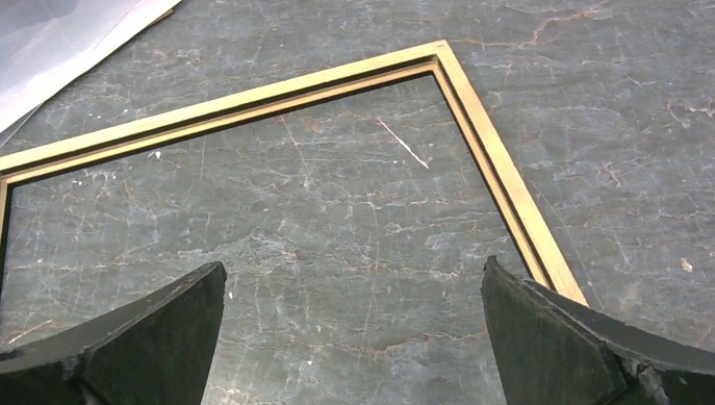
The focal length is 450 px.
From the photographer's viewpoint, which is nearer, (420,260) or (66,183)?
(420,260)

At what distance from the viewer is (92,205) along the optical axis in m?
0.386

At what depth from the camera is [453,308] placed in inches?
12.48

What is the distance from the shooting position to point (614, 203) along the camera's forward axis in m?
0.347

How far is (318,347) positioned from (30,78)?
41.1cm

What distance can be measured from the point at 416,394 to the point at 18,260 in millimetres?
337

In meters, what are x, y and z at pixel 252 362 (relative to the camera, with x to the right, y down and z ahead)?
(-0.074, 0.112, 0.310)

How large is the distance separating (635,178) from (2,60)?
62.5cm

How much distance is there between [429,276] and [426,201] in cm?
6.3

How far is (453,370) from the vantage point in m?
0.297

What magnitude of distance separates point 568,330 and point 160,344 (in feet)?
0.282

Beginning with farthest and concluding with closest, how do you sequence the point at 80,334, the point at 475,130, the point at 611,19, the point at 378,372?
the point at 611,19
the point at 475,130
the point at 378,372
the point at 80,334

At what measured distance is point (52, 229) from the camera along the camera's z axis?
0.378m

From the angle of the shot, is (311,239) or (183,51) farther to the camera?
(183,51)

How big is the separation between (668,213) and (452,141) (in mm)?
174

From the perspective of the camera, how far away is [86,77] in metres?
0.464

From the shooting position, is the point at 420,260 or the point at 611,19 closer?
the point at 420,260

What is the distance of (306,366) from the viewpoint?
305 millimetres

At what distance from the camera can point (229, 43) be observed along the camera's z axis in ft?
1.543

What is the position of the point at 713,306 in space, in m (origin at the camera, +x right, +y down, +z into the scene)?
(0.244, 0.071, 0.303)

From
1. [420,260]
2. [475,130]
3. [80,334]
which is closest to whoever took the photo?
[80,334]

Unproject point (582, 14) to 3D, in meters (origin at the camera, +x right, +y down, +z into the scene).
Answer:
(0.222, -0.186, 0.450)

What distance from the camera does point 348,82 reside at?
1.362ft
